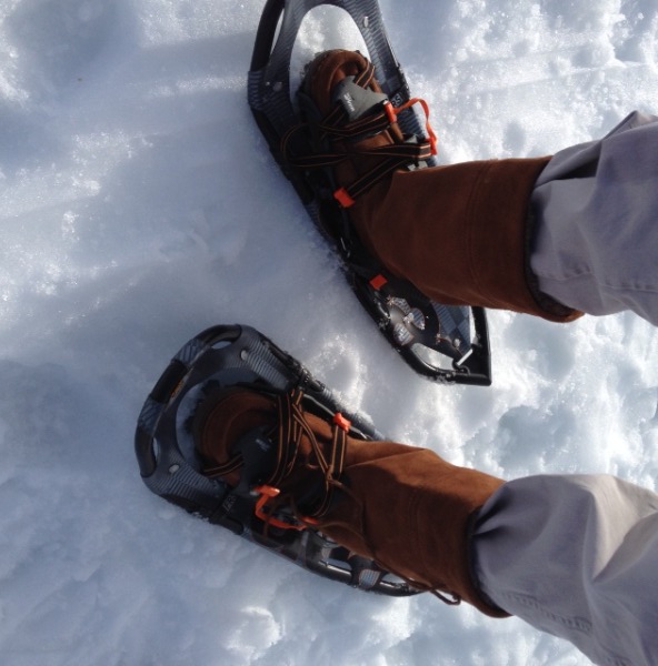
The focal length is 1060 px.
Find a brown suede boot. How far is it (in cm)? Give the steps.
Pixel: (347, 486)
Opposite edges: (198, 411), (505, 613)
Apparent size = √((505 - 198)² + (613 - 411)²) = 367 px
Real size ≈ 33.0 cm
Distance from the camera = focal length · real size / apparent size = 1060 · 33.0 / 367 = 95.3 cm
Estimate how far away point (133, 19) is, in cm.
101.8
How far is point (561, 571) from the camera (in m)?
0.790
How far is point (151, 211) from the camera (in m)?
1.008
